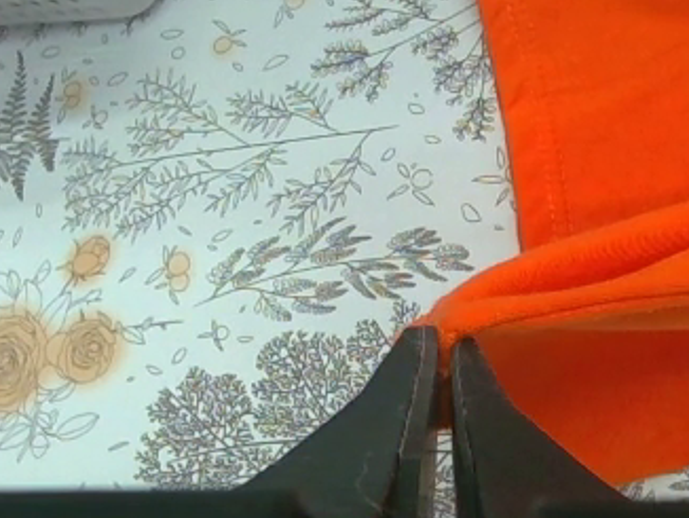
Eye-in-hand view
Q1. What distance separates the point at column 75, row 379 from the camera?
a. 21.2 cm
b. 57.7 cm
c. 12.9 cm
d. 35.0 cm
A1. d. 35.0 cm

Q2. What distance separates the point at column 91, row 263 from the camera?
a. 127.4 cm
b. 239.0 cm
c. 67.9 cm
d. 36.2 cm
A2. d. 36.2 cm

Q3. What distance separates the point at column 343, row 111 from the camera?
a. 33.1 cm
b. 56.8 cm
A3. a. 33.1 cm

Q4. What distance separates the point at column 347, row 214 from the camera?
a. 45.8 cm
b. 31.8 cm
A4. b. 31.8 cm

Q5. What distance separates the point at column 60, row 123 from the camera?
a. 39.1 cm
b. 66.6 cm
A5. a. 39.1 cm

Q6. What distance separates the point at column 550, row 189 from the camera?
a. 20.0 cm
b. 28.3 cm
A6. b. 28.3 cm

